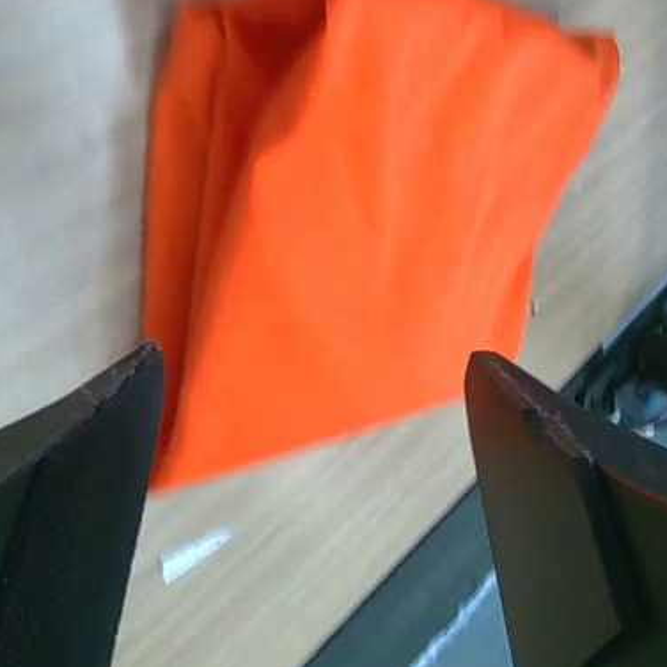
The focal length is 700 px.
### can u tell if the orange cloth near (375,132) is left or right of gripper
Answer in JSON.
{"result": "right"}

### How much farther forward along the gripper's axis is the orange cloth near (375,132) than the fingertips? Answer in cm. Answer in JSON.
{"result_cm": 10.7}

